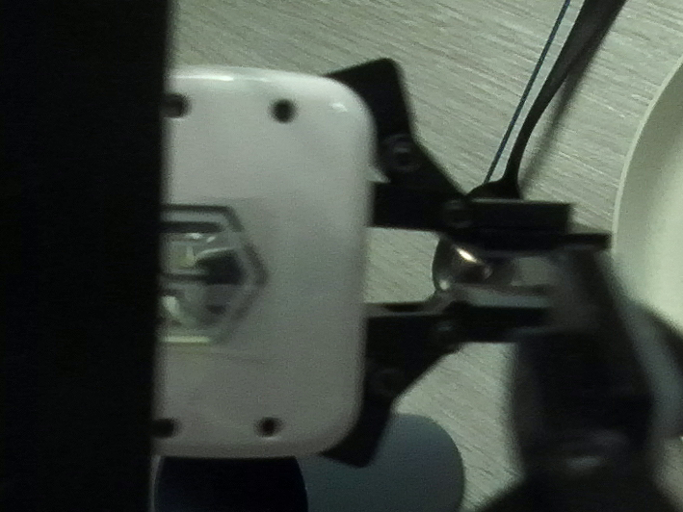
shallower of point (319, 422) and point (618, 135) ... point (319, 422)
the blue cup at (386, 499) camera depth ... 47.1 cm
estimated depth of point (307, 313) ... 27.9 cm
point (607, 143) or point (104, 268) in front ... point (104, 268)
